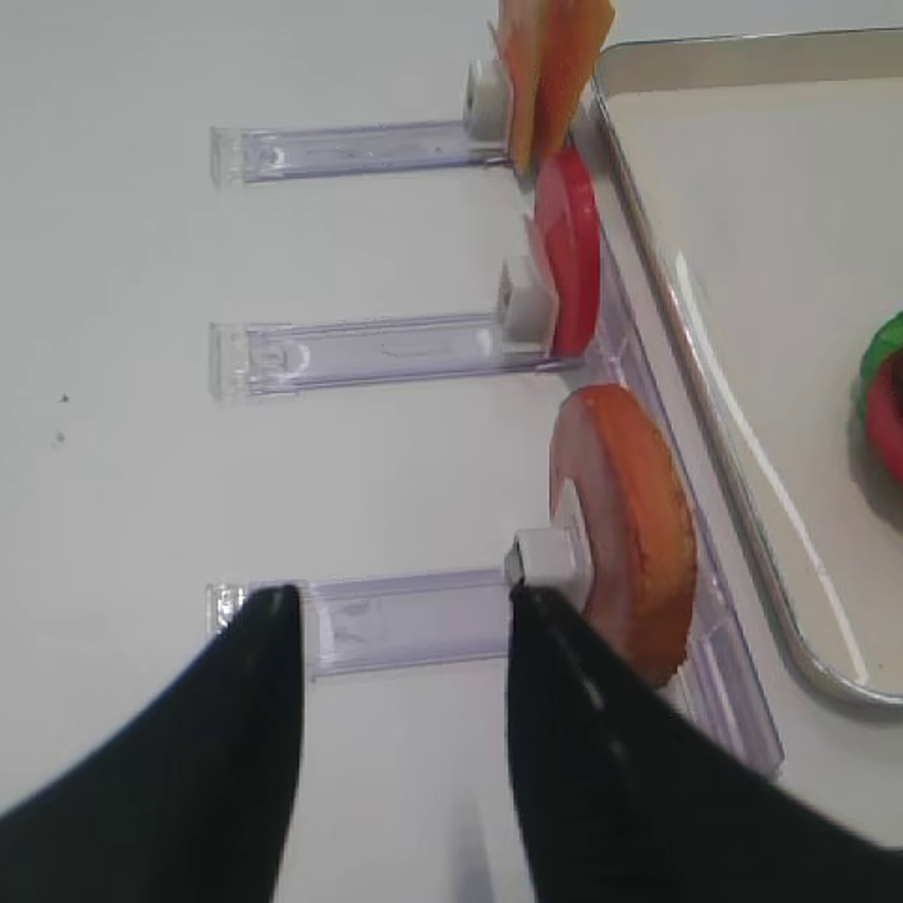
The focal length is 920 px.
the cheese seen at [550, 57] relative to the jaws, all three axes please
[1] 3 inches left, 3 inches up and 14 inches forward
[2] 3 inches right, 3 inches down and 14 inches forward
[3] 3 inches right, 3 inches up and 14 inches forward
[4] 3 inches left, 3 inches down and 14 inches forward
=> [3] 3 inches right, 3 inches up and 14 inches forward
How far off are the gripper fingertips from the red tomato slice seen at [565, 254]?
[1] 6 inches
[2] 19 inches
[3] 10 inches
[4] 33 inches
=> [3] 10 inches
